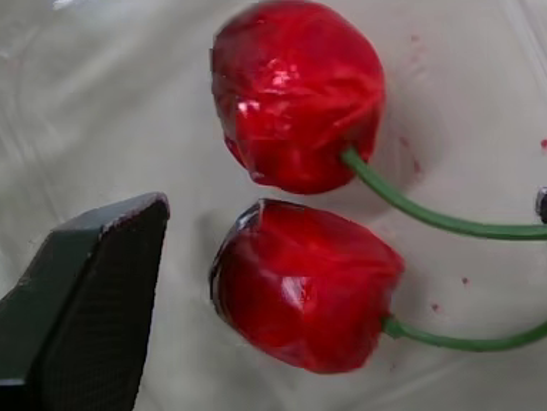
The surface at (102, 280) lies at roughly 7 centimeters from the camera.
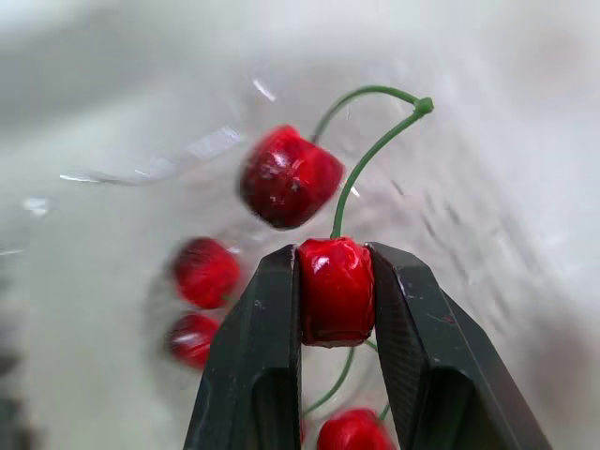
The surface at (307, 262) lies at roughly 9 centimeters from the camera.
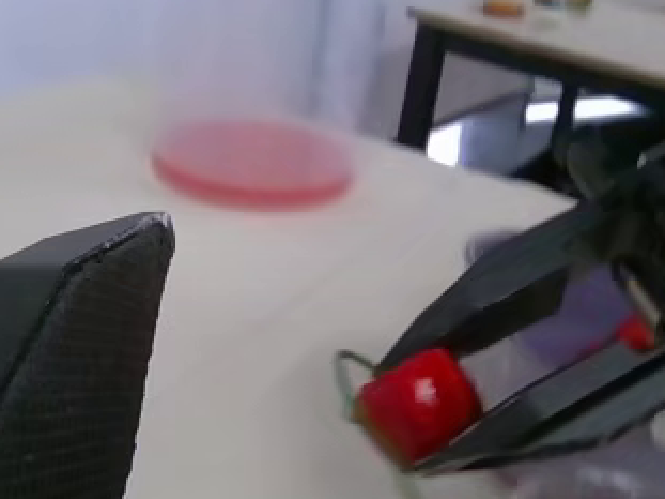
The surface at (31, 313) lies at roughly 7 centimeters from the camera.
